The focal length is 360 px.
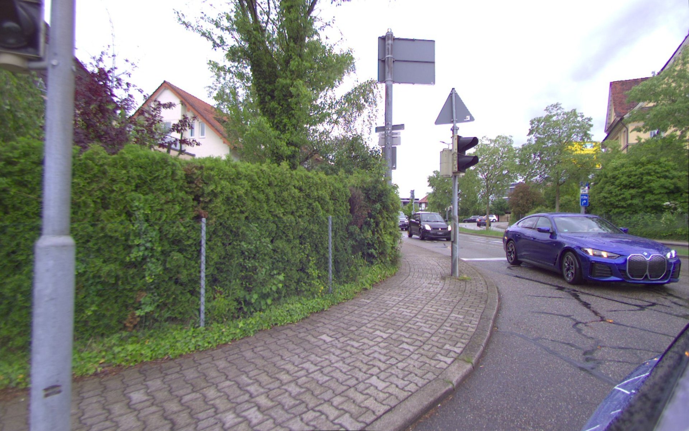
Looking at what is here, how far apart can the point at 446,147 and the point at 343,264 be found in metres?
3.51

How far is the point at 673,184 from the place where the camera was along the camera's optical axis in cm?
2455

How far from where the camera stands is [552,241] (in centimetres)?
822

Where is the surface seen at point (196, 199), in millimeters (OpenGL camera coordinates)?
(-1716, 133, -4258)

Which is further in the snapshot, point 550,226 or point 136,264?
point 550,226

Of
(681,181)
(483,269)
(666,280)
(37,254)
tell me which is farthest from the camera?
(681,181)

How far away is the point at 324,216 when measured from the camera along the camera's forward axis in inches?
230

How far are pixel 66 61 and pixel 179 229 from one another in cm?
229

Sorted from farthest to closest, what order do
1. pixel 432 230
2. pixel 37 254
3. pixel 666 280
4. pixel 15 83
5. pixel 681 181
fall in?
pixel 681 181 → pixel 432 230 → pixel 666 280 → pixel 15 83 → pixel 37 254

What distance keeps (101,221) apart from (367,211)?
4.60 m

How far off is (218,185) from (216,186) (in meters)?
0.03

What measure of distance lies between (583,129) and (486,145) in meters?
8.25

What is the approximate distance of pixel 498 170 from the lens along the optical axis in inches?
952

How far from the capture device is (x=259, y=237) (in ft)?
16.1

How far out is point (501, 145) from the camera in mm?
24457

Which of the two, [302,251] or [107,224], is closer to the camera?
[107,224]

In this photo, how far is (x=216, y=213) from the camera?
166 inches

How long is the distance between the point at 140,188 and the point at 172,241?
25.2 inches

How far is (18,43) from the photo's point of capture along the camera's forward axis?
5.78 ft

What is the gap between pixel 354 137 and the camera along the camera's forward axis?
43.5 ft

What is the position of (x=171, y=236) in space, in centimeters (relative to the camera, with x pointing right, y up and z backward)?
(-181, -26, -384)

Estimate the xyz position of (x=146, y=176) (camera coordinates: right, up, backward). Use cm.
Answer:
(-204, 36, -375)

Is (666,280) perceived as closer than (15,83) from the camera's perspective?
No
